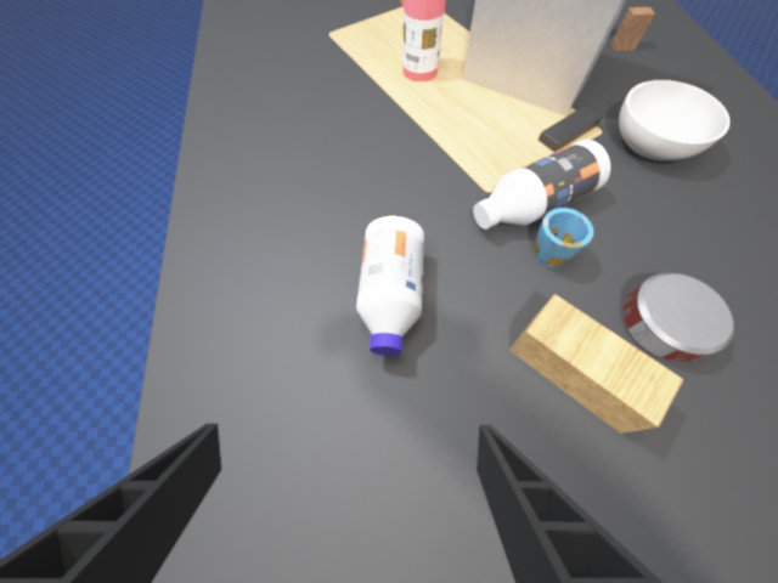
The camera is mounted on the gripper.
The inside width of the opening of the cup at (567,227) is 4.0 cm.
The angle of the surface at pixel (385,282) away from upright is 84 deg.
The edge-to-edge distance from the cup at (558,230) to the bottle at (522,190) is 1.2 cm.
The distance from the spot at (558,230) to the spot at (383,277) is 21.3 cm.
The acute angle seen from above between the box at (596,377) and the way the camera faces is 46 deg.
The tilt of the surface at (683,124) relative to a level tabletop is 49 deg.
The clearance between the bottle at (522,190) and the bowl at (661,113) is 7.9 cm.
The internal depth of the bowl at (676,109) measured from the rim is 4.6 cm.
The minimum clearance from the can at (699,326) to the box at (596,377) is 3.9 cm.
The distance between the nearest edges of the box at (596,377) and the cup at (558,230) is 5.9 cm.
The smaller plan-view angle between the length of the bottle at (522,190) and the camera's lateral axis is 29 deg.
